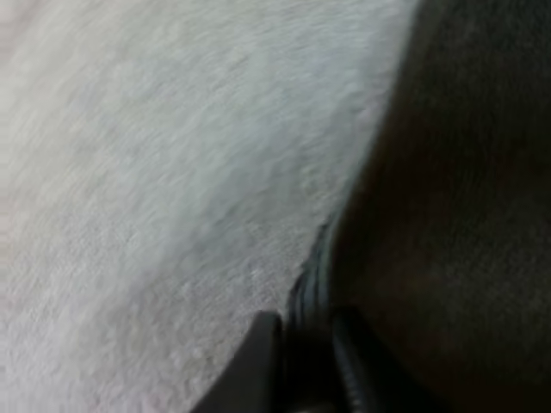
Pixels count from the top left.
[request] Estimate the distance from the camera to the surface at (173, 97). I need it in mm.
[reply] 248 mm.
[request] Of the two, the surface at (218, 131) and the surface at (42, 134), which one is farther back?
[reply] The surface at (42, 134).
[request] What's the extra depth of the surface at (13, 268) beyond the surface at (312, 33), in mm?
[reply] 43 mm.
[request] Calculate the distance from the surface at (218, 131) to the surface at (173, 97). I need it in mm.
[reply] 30 mm.
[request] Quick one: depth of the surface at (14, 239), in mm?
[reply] 270 mm.
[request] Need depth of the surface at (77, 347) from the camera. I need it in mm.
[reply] 249 mm.
